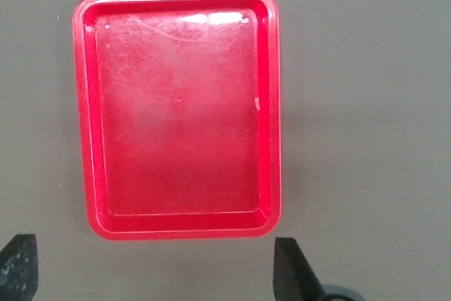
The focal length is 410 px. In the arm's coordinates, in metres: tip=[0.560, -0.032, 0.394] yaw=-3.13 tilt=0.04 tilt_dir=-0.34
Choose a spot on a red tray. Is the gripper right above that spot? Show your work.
Red tray: pixel (179, 118)
Spot straight below the gripper: (187, 112)
Offset right in the image: about -0.012 m
Offset up in the image: about -0.009 m
Image right, in the arm's axes = (cos(yaw), sin(yaw)) = (cos(-3.13), sin(-3.13)) = (-1.000, -0.012)
Image up, in the arm's axes = (-sin(yaw), cos(yaw)) = (0.012, -1.000)
Move = offset right * image right + offset up * image up = -0.012 * (-1.000, -0.012) + (-0.009) * (0.012, -1.000) = (0.012, 0.009) m
New position = tip + move = (0.560, -0.032) + (0.012, 0.009) = (0.572, -0.023) m
Distance to move = sqrt(0.012^2 + 0.009^2) = 0.015 m
Lined up (within 0.02 m)? 0.015 < 0.02, so yes
